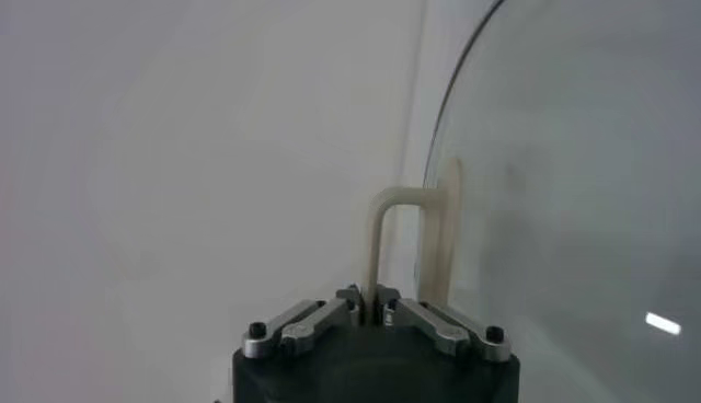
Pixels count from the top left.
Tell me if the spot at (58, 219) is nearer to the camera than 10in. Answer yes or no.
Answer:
no
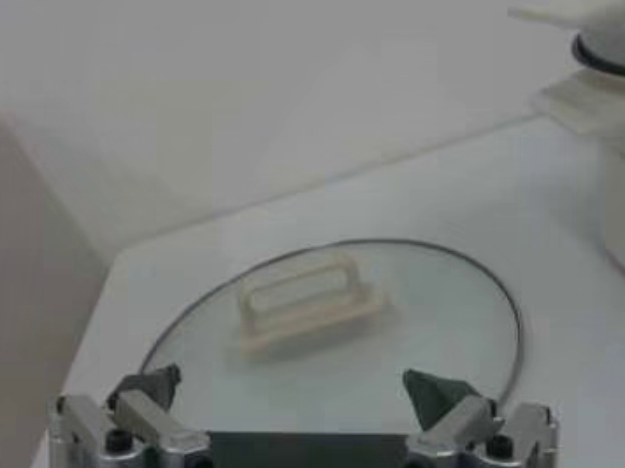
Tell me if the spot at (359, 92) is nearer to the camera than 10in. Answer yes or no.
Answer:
no
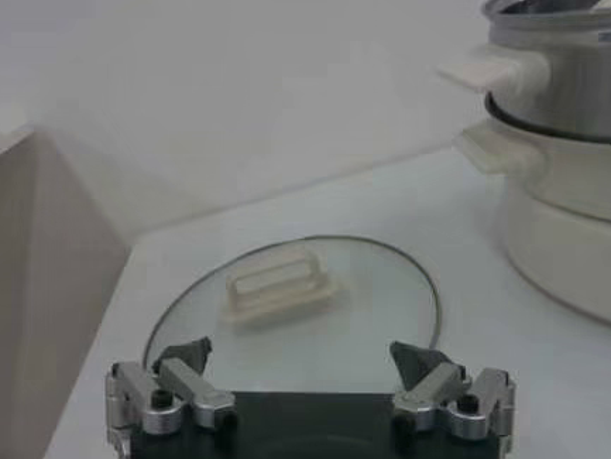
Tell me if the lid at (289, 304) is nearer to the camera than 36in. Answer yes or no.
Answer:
yes
